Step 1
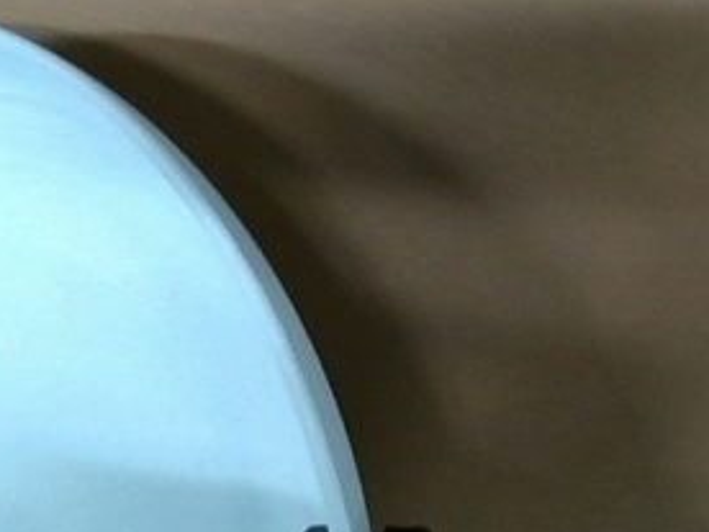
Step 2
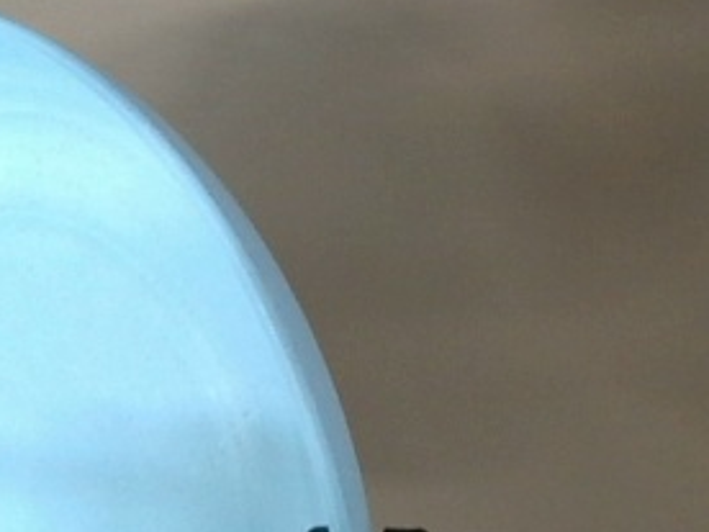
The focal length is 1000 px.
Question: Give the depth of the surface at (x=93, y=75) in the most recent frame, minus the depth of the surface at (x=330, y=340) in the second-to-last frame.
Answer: -33 mm

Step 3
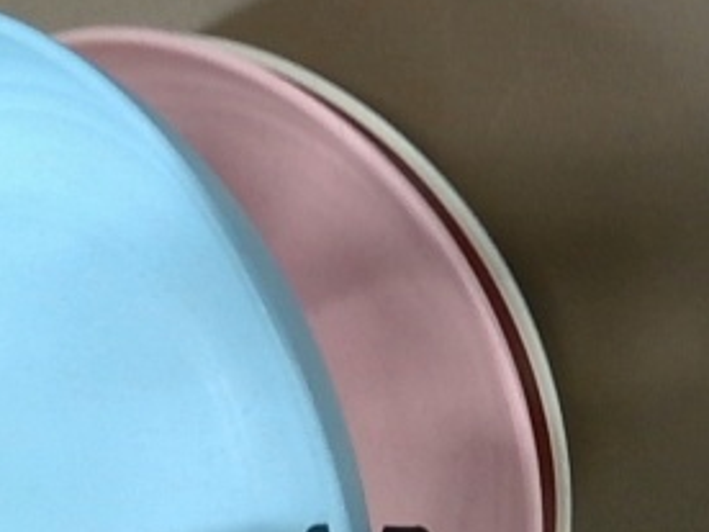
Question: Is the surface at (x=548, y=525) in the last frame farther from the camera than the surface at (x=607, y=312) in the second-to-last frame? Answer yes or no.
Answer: no

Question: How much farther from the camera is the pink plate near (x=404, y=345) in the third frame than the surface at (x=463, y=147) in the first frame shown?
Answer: 47 mm

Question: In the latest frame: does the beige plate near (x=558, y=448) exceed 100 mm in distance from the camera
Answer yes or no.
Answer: yes

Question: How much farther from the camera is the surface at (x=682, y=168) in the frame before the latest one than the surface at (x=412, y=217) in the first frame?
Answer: 164 mm

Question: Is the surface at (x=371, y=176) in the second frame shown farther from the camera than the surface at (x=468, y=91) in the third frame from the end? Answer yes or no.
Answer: yes

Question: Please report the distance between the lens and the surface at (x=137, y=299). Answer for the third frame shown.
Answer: 184 mm

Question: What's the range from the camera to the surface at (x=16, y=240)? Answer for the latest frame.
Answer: 192 mm

